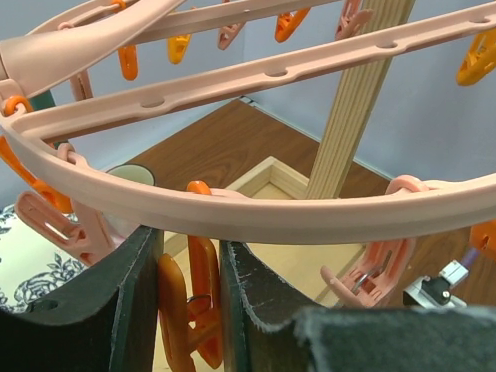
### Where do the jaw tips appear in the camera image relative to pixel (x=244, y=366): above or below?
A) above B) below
A)

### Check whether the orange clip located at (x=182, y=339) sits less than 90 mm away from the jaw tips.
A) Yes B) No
A)

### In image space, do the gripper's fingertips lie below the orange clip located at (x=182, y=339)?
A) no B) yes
A)

